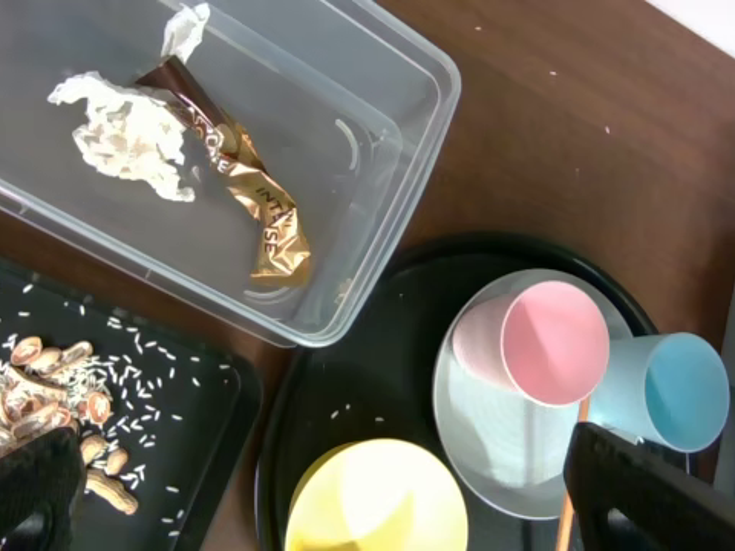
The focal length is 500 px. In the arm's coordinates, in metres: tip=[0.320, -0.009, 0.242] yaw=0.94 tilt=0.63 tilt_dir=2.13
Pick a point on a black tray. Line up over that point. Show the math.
Black tray: at (193, 458)
Going straight down, the gripper lands at: (228, 369)
Offset right in the picture ≈ -0.021 m
Offset up in the picture ≈ -0.058 m
Picture right, in the arm's axes = (cos(yaw), sin(yaw)) = (cos(0.94), sin(0.94)) = (0.590, 0.808)
Picture up, in the arm's axes = (-sin(yaw), cos(yaw)) = (-0.808, 0.590)
Move = offset right · picture right + offset up · picture up = -0.021 · (0.590, 0.808) + (-0.058) · (-0.808, 0.590) = (0.034, -0.051) m
Goal = tip + move = (0.320, -0.009) + (0.034, -0.051) = (0.354, -0.060) m
Length of the move = √(0.034² + (-0.051)²) = 0.061 m
Lined up already (within 0.02 m)? 0.061 ≥ 0.02, so no
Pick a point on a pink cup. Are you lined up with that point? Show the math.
Pink cup: at (530, 337)
Going straight down, the gripper lands at: (228, 369)
Offset right in the picture ≈ 0.186 m
Offset up in the picture ≈ 0.023 m
Picture right, in the arm's axes = (cos(yaw), sin(yaw)) = (cos(0.94), sin(0.94)) = (0.590, 0.808)
Picture up, in the arm's axes = (-sin(yaw), cos(yaw)) = (-0.808, 0.590)
Move = offset right · picture right + offset up · picture up = 0.186 · (0.590, 0.808) + 0.023 · (-0.808, 0.590) = (0.091, 0.164) m
Goal = tip + move = (0.320, -0.009) + (0.091, 0.164) = (0.411, 0.155) m
Length of the move = √(0.091² + 0.164²) = 0.188 m
Lined up (within 0.02 m)? 0.188 ≥ 0.02, so no
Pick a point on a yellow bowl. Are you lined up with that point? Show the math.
Yellow bowl: at (377, 496)
Going straight down, the gripper lands at: (228, 369)
Offset right in the picture ≈ 0.106 m
Offset up in the picture ≈ -0.089 m
Picture right, in the arm's axes = (cos(yaw), sin(yaw)) = (cos(0.94), sin(0.94)) = (0.590, 0.808)
Picture up, in the arm's axes = (-sin(yaw), cos(yaw)) = (-0.808, 0.590)
Move = offset right · picture right + offset up · picture up = 0.106 · (0.590, 0.808) + (-0.089) · (-0.808, 0.590) = (0.134, 0.033) m
Goal = tip + move = (0.320, -0.009) + (0.134, 0.033) = (0.454, 0.024) m
Length of the move = √(0.134² + 0.033²) = 0.138 m
Lined up (within 0.02 m)? 0.138 ≥ 0.02, so no
